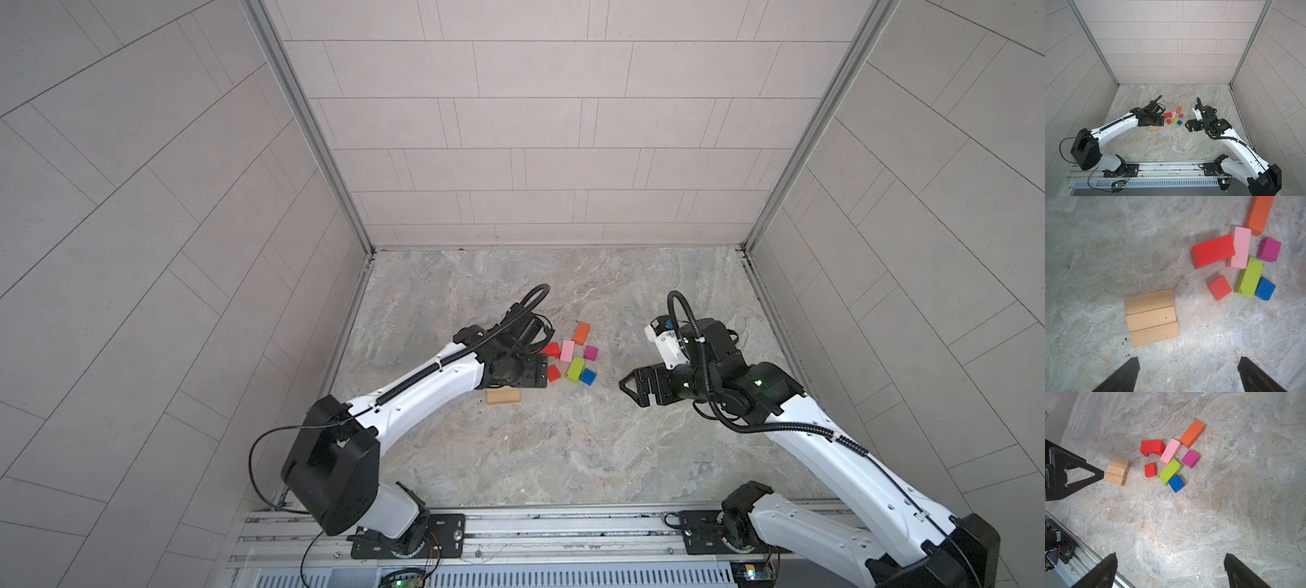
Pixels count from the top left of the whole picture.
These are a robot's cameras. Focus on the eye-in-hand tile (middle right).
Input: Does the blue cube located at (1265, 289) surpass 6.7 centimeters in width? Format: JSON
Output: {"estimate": false}
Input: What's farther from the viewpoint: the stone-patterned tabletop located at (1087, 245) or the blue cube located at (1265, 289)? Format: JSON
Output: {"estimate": "blue cube"}
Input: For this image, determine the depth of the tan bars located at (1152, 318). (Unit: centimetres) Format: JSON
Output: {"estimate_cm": 17.5}
